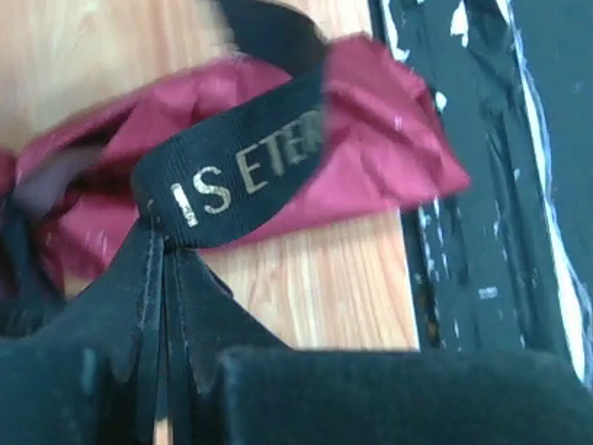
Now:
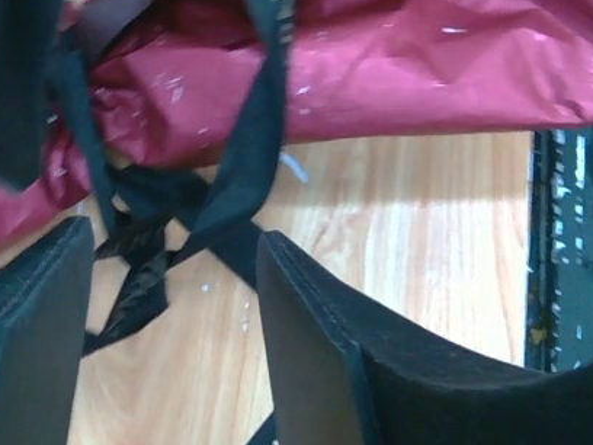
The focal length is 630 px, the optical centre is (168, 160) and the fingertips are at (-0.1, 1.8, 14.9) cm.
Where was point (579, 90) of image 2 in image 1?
[395, 183]
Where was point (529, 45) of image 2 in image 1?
[354, 156]
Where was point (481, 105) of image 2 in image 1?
[334, 205]
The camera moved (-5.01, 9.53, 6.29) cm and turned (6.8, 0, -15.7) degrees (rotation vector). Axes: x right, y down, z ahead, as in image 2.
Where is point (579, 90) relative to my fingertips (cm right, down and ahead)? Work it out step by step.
Match in image 1: (395, 183)
Lens distortion: small
With the camera's turn undone = (395, 183) rotated by (-6.8, 0, 15.7) degrees = (374, 320)
Parallax in y = 320 - 90 = 230 px
Pixels from centre = 320 - 160 = 160 px
Depth = (focal length × move down - pixels from centre × move ahead) / parallax = (630 × 9.53 - 160 × 6.29) / 230 = (6003.9 - 1006.4) / 230 = 4997.5 / 230 = 21.7 cm
Right of the camera ≈ 14.4 cm
Down from the camera ≈ -2.4 cm
Offset = (right, down, depth) - fingertips = (14.4, -2.4, 21.7) - (-0.1, 1.8, 14.9) = (14.5, -4.2, 6.8) cm
Between the fingers? no
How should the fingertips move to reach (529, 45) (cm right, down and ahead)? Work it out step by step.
Match in image 1: (354, 156)
Lens distortion: small
With the camera's turn undone = (354, 156) rotated by (-6.8, 0, 15.7) degrees = (340, 281)
Parallax in y = 281 - 45 = 236 px
Pixels from centre = 281 - 160 = 121 px
Depth = (focal length × move down - pixels from centre × move ahead) / parallax = (630 × 9.53 - 121 × 6.29) / 236 = (6003.9 - 761.09) / 236 = 5242.81 / 236 = 22.2 cm
Right of the camera ≈ 12.9 cm
Down from the camera ≈ -4.1 cm
Offset = (right, down, depth) - fingertips = (12.9, -4.1, 22.2) - (-0.1, 1.8, 14.9) = (13.0, -5.9, 7.3) cm
Between the fingers? no
